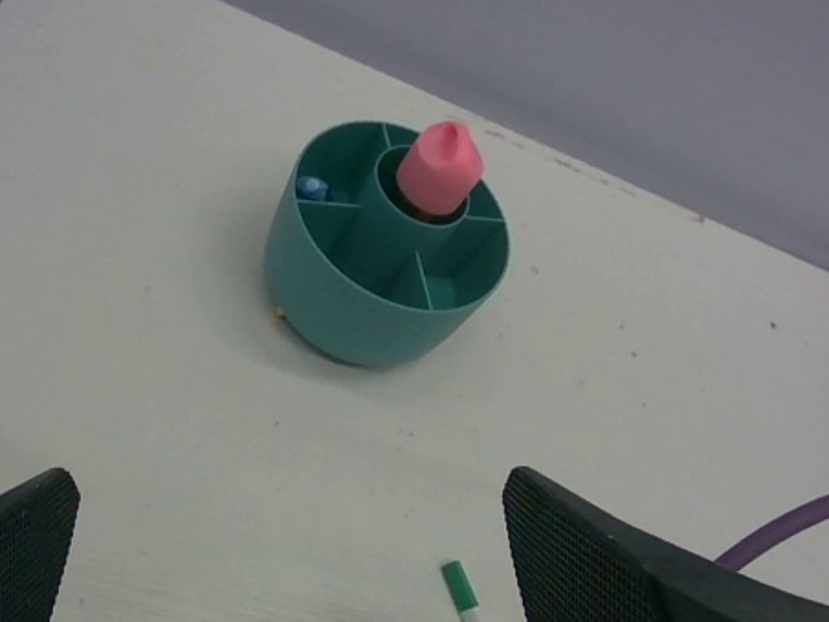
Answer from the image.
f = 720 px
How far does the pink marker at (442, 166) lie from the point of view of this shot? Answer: Around 0.39 m.
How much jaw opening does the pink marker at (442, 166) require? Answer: 0.04 m
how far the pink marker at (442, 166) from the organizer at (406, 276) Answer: I'd say 0.08 m.
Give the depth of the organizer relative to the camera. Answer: The depth is 0.45 m.
